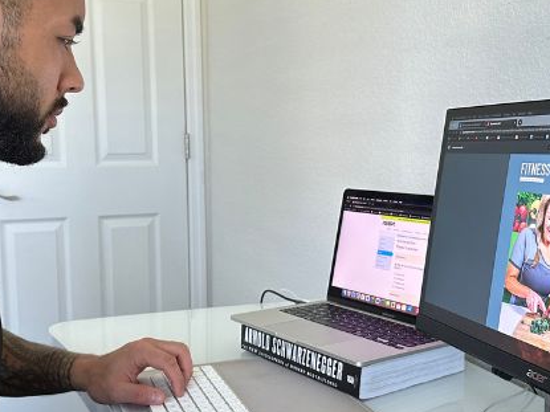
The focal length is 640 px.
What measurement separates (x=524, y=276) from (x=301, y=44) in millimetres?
1095

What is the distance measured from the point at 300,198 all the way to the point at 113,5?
3.68 feet

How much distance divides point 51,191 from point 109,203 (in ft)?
0.70

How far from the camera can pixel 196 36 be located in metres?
2.40

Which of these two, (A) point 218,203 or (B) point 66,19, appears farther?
(A) point 218,203

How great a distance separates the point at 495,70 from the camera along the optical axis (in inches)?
42.1

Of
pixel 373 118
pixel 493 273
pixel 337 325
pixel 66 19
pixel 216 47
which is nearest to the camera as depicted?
pixel 493 273

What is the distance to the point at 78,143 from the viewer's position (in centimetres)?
231

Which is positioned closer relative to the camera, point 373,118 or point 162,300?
point 373,118

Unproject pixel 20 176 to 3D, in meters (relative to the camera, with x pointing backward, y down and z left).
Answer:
(-2.25, -0.10, 0.90)

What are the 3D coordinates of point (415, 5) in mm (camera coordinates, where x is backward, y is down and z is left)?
(-1238, -390, -273)

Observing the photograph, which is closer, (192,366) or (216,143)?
(192,366)

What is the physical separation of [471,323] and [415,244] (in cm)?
31

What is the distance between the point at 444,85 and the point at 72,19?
26.1 inches

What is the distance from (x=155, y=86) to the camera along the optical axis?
2389 millimetres

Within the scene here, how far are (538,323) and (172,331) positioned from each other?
0.74 metres

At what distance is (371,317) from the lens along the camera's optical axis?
112 centimetres

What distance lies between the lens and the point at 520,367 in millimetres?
708

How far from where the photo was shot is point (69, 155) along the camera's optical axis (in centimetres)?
231

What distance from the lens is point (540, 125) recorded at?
0.71m

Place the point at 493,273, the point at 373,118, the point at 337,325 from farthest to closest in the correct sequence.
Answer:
the point at 373,118
the point at 337,325
the point at 493,273

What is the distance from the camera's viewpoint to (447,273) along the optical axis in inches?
33.3

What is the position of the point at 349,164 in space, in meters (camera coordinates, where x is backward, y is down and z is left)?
(-1.48, -0.10, -0.17)
